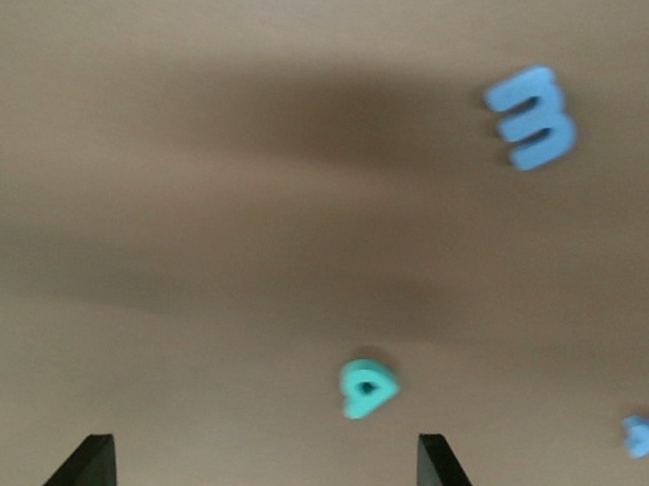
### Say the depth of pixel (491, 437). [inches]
11.2 in

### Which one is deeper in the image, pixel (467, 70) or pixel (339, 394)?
pixel (339, 394)

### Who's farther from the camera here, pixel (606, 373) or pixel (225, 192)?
pixel (606, 373)

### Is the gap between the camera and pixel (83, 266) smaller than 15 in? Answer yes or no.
yes

